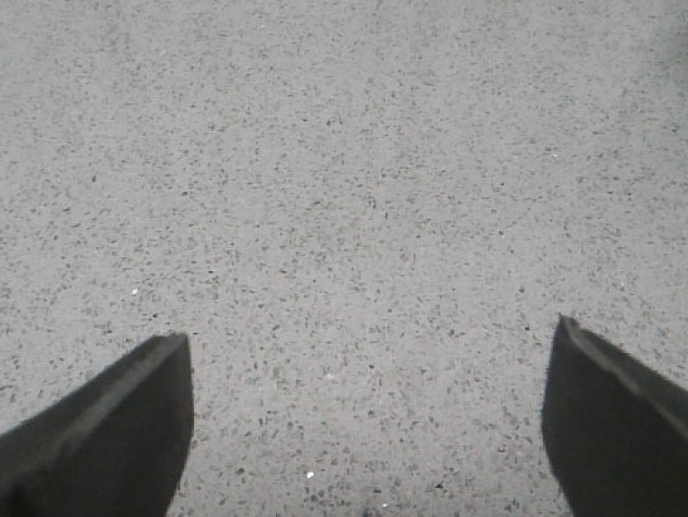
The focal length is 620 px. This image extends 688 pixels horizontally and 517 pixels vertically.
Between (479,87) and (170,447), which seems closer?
(170,447)

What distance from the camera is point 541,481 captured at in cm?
23.9

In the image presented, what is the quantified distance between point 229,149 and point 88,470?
0.272m

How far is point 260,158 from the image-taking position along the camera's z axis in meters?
0.332

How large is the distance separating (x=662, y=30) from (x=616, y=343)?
240 mm

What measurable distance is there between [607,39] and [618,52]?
13mm

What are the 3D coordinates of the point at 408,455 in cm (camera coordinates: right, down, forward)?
(2.5, 7.6, 24.5)

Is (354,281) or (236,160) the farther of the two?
(236,160)

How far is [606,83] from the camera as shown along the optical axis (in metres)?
0.365

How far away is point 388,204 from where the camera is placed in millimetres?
314

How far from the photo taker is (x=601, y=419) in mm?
93

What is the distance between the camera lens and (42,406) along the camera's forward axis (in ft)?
0.846

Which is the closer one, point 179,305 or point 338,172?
point 179,305

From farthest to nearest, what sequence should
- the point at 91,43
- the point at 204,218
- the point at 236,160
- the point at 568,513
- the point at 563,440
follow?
the point at 91,43, the point at 236,160, the point at 204,218, the point at 568,513, the point at 563,440

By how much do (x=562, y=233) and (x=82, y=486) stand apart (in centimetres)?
26.8

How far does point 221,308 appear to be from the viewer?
0.282 m

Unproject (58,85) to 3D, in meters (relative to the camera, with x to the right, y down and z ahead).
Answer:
(-0.167, -0.102, 0.366)

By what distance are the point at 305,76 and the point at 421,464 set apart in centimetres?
23.4

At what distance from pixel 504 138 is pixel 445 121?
0.113ft

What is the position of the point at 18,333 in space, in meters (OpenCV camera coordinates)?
(-0.140, 0.032, 0.276)

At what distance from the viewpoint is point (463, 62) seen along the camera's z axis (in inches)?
14.83

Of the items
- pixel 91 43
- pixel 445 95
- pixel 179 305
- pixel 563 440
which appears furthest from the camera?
pixel 91 43

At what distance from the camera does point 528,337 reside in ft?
0.893
